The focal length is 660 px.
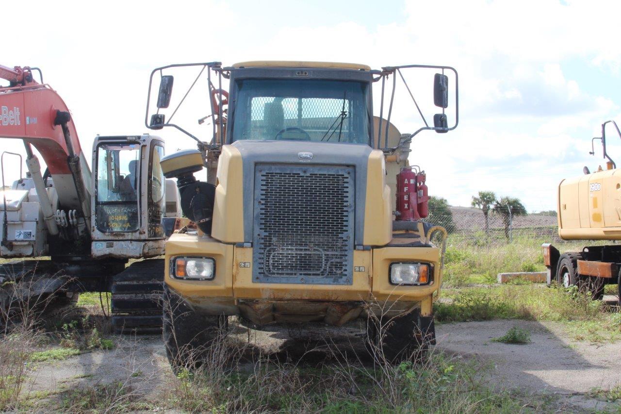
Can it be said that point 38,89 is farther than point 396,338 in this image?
Yes

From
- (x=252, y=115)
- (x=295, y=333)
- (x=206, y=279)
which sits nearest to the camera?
(x=206, y=279)

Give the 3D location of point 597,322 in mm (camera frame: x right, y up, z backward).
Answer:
(4026, -1617, -9195)

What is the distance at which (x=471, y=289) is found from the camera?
40.7 feet

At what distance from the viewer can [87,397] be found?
17.7 feet

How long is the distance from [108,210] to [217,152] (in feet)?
10.2

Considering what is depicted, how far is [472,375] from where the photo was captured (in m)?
5.52

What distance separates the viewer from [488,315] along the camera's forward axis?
9.80 metres

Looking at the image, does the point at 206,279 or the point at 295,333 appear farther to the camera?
the point at 295,333

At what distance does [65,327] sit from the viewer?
27.0 ft

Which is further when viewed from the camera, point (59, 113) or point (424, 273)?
point (59, 113)

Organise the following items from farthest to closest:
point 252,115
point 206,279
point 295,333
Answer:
point 295,333, point 252,115, point 206,279

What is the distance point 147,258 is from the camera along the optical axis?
1007 cm

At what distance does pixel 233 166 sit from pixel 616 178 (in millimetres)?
7197

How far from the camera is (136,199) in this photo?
9469mm

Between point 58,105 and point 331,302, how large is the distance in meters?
5.71

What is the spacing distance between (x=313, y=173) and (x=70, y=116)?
202 inches

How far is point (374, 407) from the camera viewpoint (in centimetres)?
498

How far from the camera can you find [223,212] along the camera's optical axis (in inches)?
218

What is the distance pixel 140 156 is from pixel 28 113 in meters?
1.62

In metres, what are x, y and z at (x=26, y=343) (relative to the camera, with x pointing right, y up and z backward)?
(-2.72, -1.31, -6.29)

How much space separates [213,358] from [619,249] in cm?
849

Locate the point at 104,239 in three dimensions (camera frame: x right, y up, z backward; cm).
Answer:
(-293, -46, -934)
